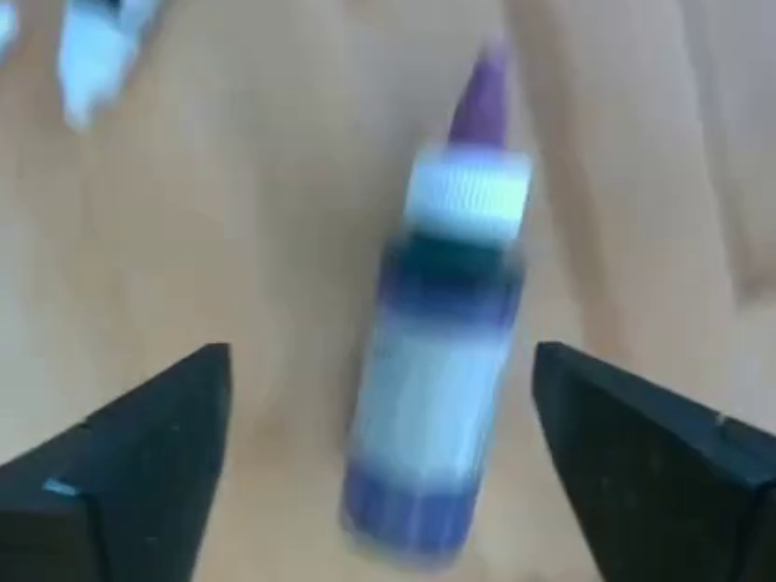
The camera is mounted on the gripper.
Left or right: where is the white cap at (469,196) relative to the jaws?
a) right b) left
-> a
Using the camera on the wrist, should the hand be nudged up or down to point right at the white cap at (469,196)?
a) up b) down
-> a
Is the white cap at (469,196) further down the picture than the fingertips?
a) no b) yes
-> a
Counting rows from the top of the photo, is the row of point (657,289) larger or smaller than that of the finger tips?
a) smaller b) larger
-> a
